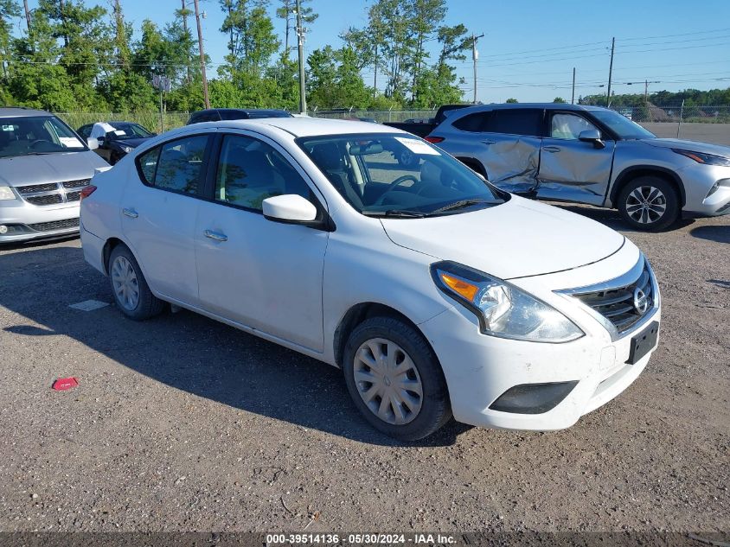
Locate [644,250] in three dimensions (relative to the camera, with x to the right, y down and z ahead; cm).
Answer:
(336, -28, 750)

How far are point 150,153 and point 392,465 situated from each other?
3.29 m

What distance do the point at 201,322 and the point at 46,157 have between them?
5.09 meters

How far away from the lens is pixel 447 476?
10.0 ft

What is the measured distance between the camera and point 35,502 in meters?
2.90

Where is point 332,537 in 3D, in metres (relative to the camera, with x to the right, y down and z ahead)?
(-0.14, 1.12, 2.65)

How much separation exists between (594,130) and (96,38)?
4639cm

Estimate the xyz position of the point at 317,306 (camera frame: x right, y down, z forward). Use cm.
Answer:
(-27, 19, 355)

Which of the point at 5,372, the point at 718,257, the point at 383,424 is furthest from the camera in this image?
the point at 718,257

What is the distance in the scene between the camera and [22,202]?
777cm

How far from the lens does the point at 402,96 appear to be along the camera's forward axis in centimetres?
6297

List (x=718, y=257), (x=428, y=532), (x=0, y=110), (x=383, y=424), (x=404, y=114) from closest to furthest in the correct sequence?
(x=428, y=532), (x=383, y=424), (x=718, y=257), (x=0, y=110), (x=404, y=114)

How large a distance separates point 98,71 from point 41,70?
521 cm

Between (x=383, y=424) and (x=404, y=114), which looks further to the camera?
(x=404, y=114)

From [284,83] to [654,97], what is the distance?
3051 cm

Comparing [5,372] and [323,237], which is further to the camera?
[5,372]

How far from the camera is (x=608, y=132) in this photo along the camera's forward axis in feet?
29.1

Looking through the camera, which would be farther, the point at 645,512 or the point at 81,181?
the point at 81,181

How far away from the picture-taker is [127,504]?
2874 millimetres

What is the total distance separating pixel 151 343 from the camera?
189 inches

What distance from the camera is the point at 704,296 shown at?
18.6 feet

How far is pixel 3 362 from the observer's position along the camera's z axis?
452 centimetres

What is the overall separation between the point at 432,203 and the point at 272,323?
4.06 feet
